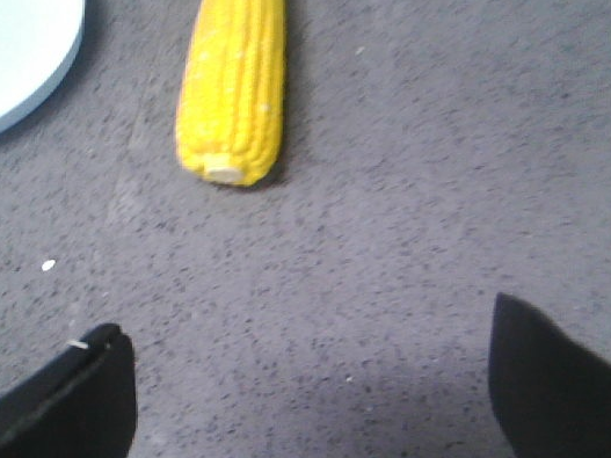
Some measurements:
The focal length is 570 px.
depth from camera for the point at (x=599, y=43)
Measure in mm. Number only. 335
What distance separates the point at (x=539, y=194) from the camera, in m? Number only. 0.293
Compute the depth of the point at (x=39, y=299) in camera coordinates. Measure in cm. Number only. 27.2
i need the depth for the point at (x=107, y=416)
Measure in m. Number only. 0.103
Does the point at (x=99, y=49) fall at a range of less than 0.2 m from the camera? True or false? false
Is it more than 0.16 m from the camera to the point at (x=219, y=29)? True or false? true
